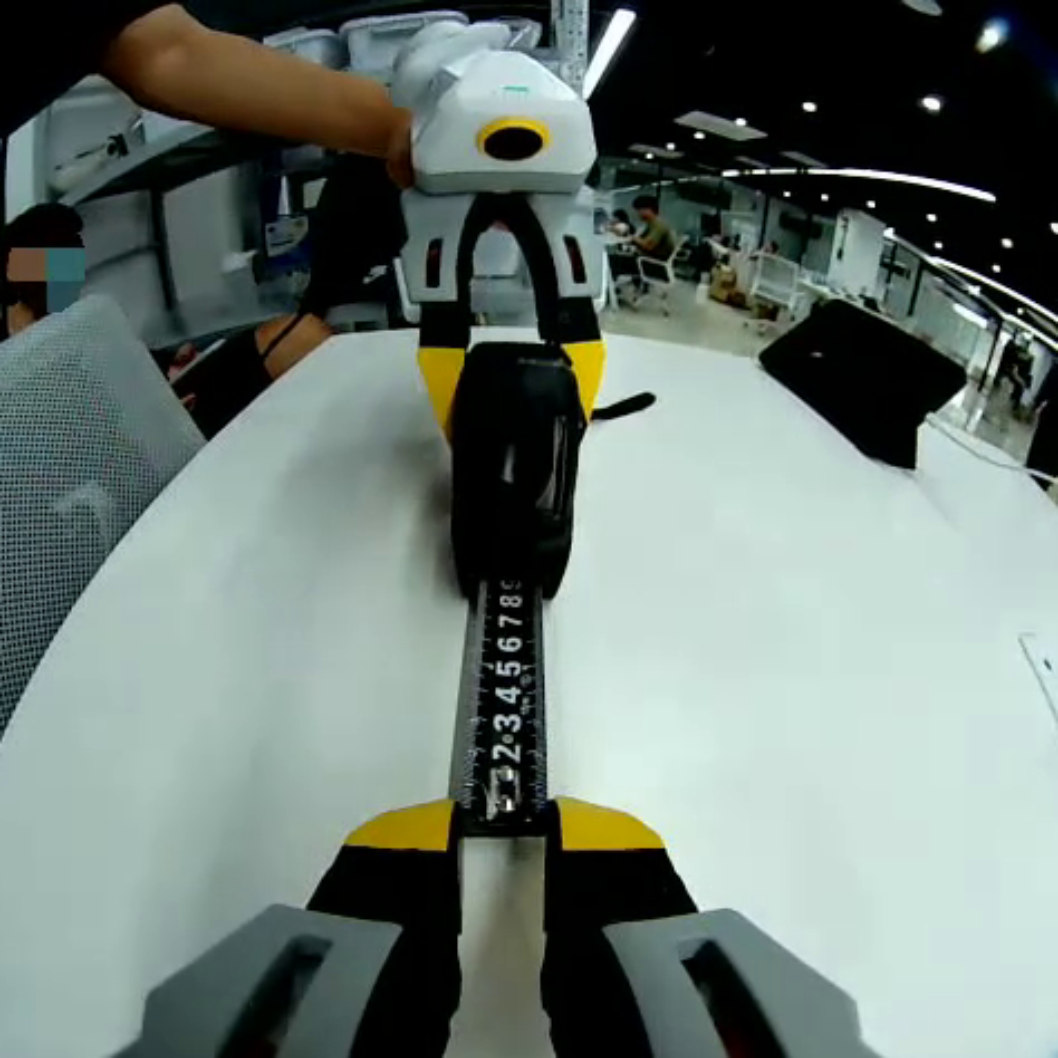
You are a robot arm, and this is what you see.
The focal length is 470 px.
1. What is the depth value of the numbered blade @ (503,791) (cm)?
12.2
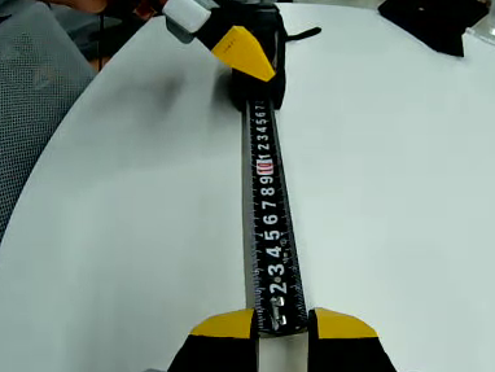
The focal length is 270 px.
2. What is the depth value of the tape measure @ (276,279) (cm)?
12.0
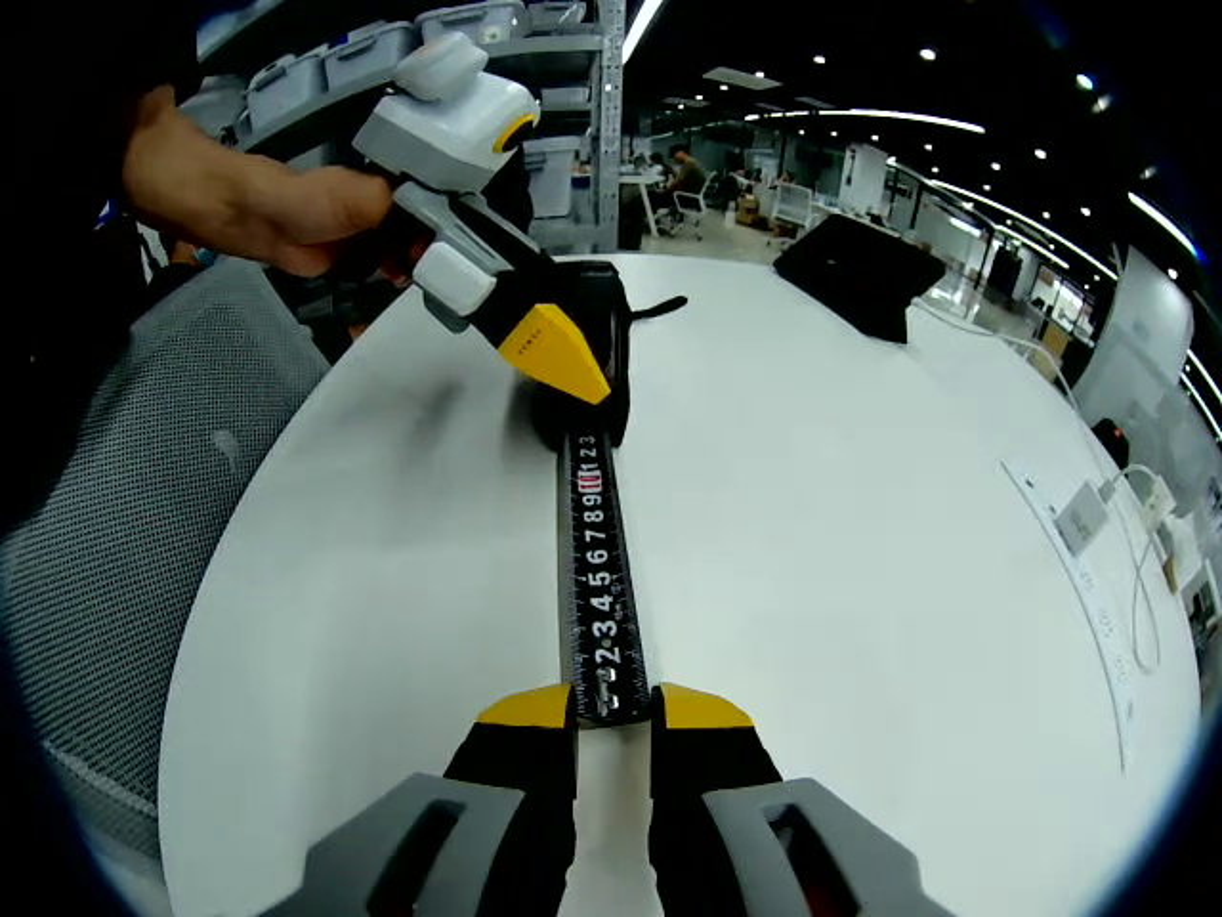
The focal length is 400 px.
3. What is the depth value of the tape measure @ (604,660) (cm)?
11.6
